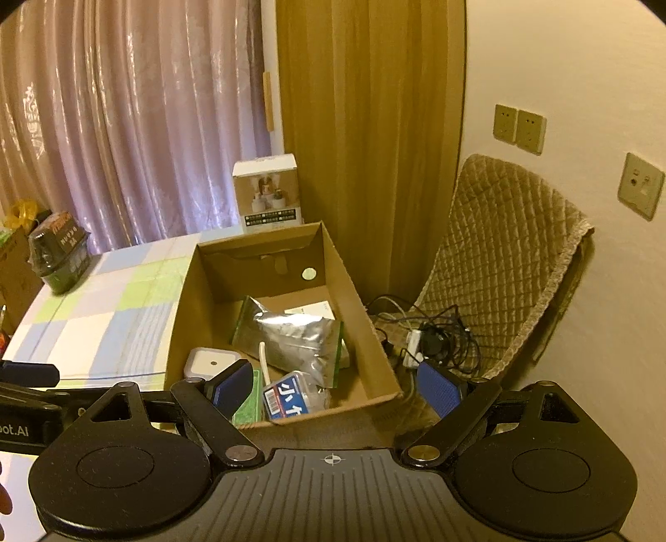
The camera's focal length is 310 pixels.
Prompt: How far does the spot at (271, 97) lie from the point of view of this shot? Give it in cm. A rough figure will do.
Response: 86

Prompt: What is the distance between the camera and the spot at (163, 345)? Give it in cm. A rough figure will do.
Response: 47

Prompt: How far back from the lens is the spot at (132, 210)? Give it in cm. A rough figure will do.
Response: 140

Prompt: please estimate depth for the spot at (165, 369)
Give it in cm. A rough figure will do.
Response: 43

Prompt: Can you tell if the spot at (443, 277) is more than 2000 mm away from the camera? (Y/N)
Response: N.

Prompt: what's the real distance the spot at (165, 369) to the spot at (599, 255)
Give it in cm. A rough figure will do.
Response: 78

